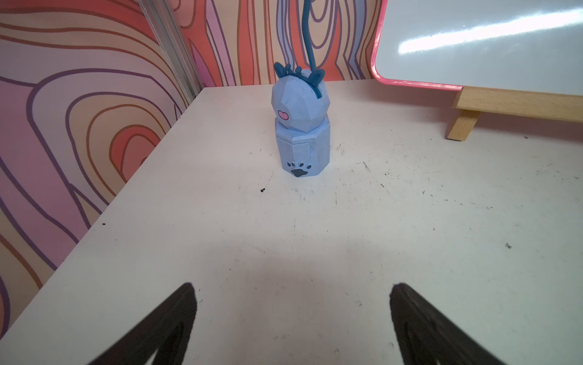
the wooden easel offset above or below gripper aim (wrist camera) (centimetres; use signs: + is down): -5.8
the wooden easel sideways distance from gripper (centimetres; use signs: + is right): +22.2
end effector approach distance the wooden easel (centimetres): 13.3
